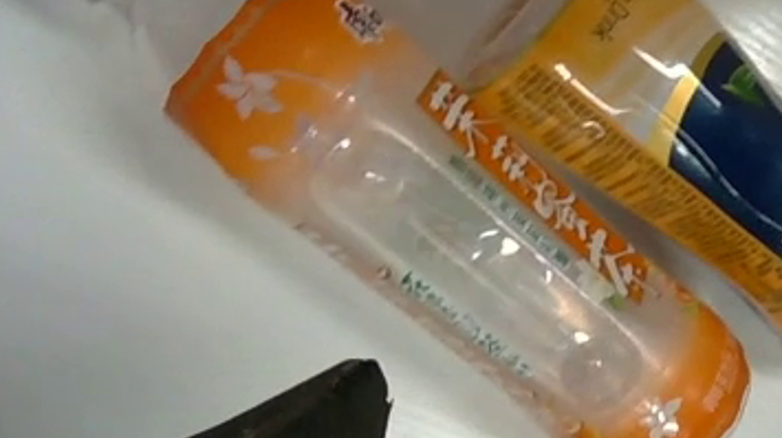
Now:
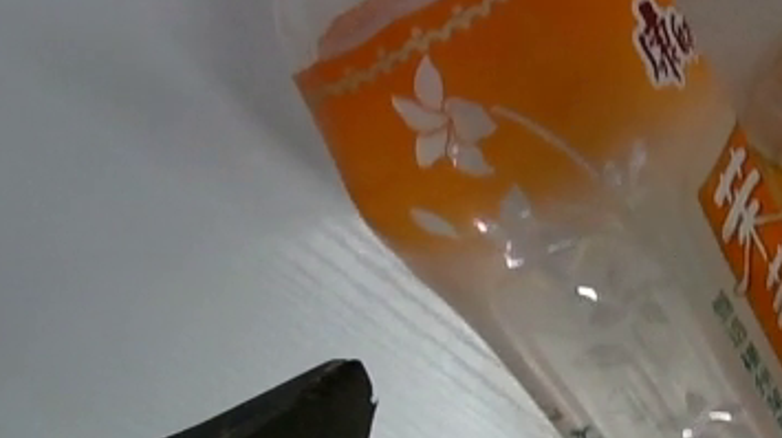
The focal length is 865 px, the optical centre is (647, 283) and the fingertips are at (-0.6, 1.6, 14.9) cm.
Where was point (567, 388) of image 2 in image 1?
[383, 244]
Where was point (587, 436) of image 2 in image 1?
[412, 280]
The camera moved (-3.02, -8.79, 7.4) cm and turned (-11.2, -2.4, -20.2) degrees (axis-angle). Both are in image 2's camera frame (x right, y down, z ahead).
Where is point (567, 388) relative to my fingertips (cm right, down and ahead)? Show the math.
Match in image 1: (383, 244)
Lens distortion: small
Corrected for the turn = (383, 244) rotated by (11.2, 2.4, 20.2) degrees = (473, -10)
Parallax in y = -10 - 388 = -398 px
Pixels from centre = -10 - 283 = -293 px
Depth = (focal length · move down - pixels from centre · move ahead) / parallax = (865 · (-8.79) - (-293) · 7.4) / (-398) = (-7603.35 - (-2168.2)) / (-398) = -5435.15 / (-398) = 13.7 cm
Right of the camera = (x - centre x) · depth / focal length = (567 - 647) · 13.7 / 865 = -1.3 cm
Down from the camera = (y - centre y) · depth / focal length = (388 - 283) · 13.7 / 865 = 1.7 cm
Offset = (right, down, depth) - fingertips = (-1.3, 1.7, 13.7) - (-0.6, 1.6, 14.9) = (-0.7, 0.1, -1.2) cm
Between the fingers? maybe
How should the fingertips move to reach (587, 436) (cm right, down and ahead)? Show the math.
Match in image 1: (412, 280)
Lens distortion: small
Corrected for the turn = (412, 280) rotated by (11.2, 2.4, 20.2) degrees = (489, 36)
Parallax in y = 36 - 436 = -400 px
Pixels from centre = 36 - 283 = -247 px
Depth = (focal length · move down - pixels from centre · move ahead) / parallax = (865 · (-8.79) - (-247) · 7.4) / (-400) = (-7603.35 - (-1827.8)) / (-400) = -5775.55 / (-400) = 14.4 cm
Right of the camera = (x - centre x) · depth / focal length = (587 - 647) · 14.4 / 865 = -1.0 cm
Down from the camera = (y - centre y) · depth / focal length = (436 - 283) · 14.4 / 865 = 2.5 cm
Offset = (right, down, depth) - fingertips = (-1.0, 2.5, 14.4) - (-0.6, 1.6, 14.9) = (-0.4, 0.9, -0.5) cm
Between the fingers? yes
